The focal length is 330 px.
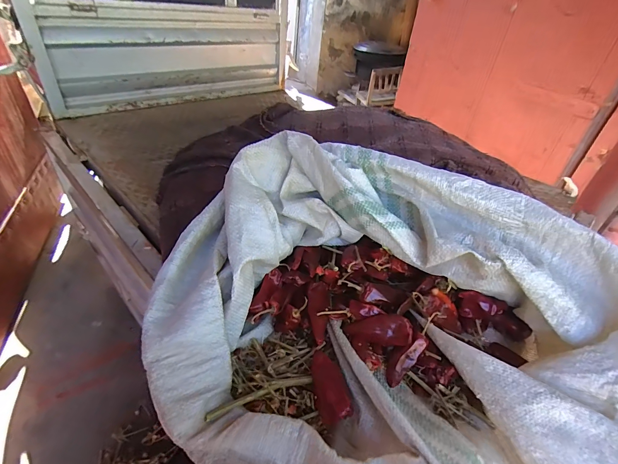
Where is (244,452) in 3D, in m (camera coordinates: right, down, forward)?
(-0.057, 0.197, 0.290)

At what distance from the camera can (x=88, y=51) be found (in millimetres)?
937

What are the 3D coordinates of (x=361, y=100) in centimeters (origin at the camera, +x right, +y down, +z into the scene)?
(40.9, -102.4, 254.2)

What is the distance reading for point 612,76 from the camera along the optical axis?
109.8cm

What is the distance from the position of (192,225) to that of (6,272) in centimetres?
110.9

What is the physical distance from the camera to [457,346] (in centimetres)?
38.9

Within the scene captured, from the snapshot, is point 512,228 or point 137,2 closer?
point 512,228

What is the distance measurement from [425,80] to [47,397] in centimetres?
200.9

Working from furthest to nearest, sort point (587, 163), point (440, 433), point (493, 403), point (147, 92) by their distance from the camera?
point (587, 163)
point (147, 92)
point (493, 403)
point (440, 433)

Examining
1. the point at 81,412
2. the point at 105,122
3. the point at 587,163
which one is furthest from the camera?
the point at 587,163

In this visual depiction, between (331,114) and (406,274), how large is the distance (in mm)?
331

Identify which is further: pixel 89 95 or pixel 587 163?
pixel 587 163

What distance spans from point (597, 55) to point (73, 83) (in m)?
1.70

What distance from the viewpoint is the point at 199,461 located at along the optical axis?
303 millimetres

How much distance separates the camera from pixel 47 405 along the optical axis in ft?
2.87

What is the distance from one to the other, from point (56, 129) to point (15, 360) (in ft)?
2.28

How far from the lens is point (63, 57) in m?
0.90

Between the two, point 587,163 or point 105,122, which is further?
point 587,163

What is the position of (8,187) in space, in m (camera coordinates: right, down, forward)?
(-1.111, -0.163, 1.203)

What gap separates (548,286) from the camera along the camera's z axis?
0.36m

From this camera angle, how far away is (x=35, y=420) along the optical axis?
0.84m

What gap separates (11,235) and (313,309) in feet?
3.96

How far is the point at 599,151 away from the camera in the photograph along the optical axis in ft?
3.95
